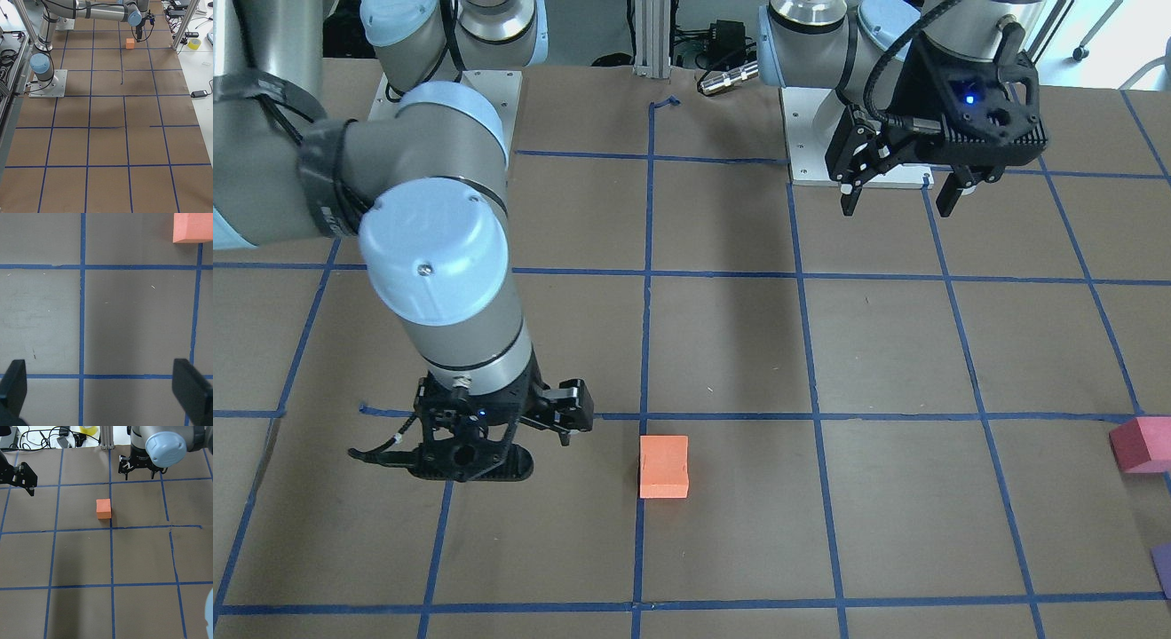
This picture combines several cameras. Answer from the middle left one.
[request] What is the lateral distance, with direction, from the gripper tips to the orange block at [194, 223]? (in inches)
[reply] right by 7.2in
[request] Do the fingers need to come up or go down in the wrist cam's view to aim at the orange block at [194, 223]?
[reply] up
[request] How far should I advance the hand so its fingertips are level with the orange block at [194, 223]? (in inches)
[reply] ~12.3in
